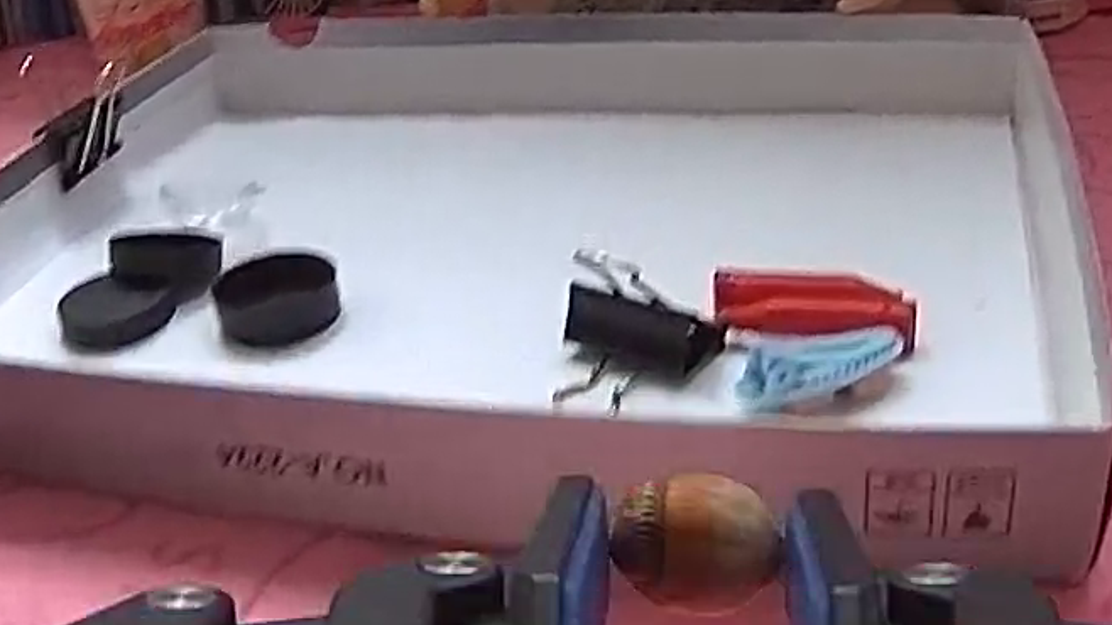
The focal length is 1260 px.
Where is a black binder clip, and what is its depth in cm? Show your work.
Location: (627, 331)
Edge pixels: (564, 325), (721, 349)
Apparent size = √((721 − 564)² + (349 − 325)²) = 159 px
True size ≈ 3.7 cm
Distance from the camera = focal length × true size / apparent size = 1260 × 3.7 / 159 = 29.3 cm
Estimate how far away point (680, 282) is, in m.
0.327
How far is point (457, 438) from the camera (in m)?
0.224
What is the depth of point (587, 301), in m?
0.293
